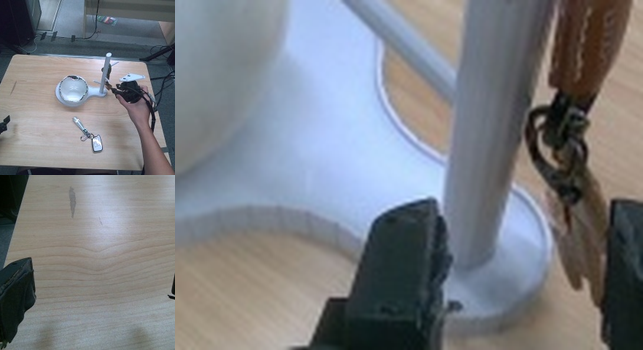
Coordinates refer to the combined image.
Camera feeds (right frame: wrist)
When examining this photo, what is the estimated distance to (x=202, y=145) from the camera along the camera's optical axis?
0.220 meters

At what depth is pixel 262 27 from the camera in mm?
214

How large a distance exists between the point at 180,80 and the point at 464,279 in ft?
0.343

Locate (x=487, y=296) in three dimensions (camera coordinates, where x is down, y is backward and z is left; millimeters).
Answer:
(39, -227, -26)

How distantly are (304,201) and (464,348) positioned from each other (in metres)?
0.074

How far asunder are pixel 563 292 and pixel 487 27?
12.0 centimetres

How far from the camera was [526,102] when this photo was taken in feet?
0.572

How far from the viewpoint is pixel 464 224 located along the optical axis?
0.217 meters

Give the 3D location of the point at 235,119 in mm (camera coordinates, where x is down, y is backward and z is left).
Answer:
(-17, -224, 52)

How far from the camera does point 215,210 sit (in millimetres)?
245

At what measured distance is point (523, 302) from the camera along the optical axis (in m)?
0.229

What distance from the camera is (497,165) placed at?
19.1 centimetres

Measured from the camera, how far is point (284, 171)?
0.836 feet

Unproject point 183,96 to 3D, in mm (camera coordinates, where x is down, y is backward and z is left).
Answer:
(-21, -197, 60)

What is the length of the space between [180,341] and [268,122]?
0.274 ft

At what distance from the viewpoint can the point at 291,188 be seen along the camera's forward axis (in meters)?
0.251
